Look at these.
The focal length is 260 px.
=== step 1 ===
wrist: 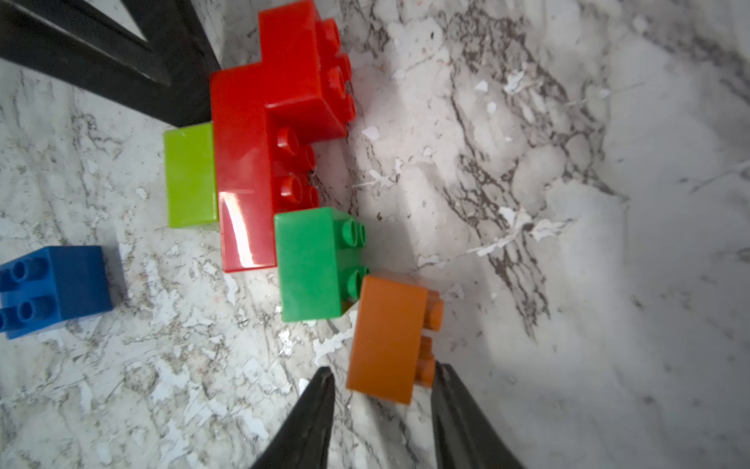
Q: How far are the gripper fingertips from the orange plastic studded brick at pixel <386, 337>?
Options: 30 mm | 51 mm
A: 30 mm
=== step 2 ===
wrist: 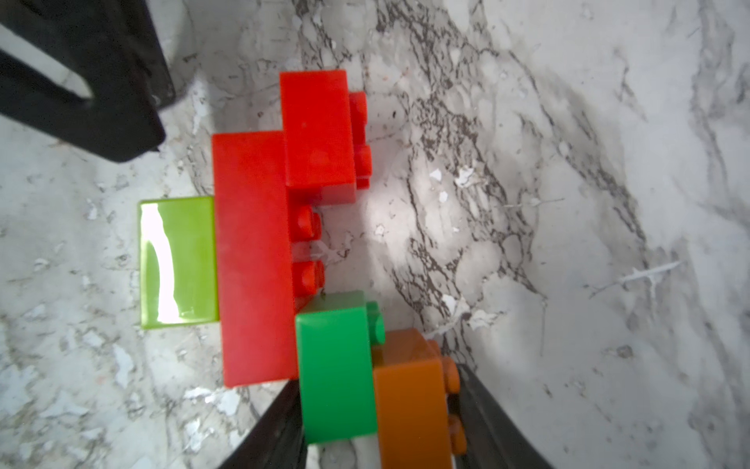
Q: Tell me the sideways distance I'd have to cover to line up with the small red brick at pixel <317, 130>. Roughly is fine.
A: left 18 mm
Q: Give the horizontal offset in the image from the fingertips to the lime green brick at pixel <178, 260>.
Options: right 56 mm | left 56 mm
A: left 56 mm
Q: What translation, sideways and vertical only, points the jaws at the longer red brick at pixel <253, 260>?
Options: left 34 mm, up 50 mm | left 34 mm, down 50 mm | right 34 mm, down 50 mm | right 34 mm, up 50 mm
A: left 34 mm, up 50 mm
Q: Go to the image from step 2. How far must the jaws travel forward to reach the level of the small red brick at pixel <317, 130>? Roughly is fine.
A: 18 mm
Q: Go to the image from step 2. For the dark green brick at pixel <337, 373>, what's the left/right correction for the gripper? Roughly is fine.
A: left 11 mm
